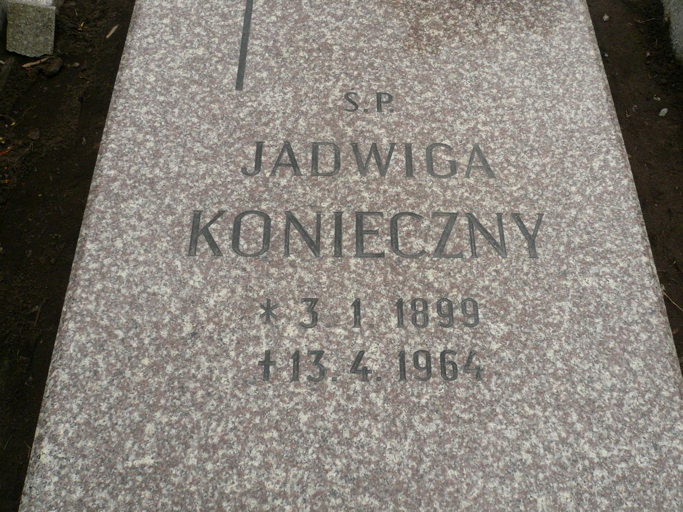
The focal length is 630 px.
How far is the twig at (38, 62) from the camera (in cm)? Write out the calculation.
Opposite edges: (22, 67), (51, 57)
Real size ~ 8.2 cm
Size in pixels = sqrt((51 - 22)**2 + (67 - 57)**2) = 31 px
Distance from the camera = focal length * real size / size in pixels = 630 * 8.2 / 31 = 166.6 cm
